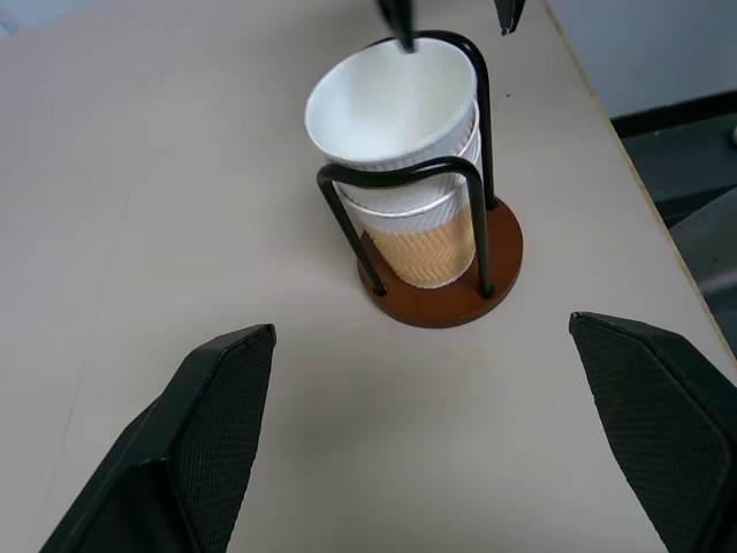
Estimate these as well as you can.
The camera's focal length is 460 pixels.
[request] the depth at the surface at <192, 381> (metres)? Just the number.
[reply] 0.071
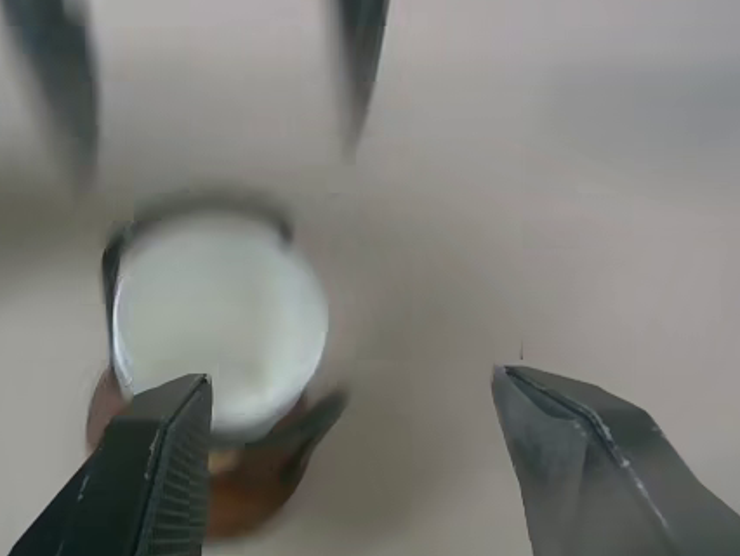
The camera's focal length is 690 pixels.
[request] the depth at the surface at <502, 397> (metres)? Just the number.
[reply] 0.100
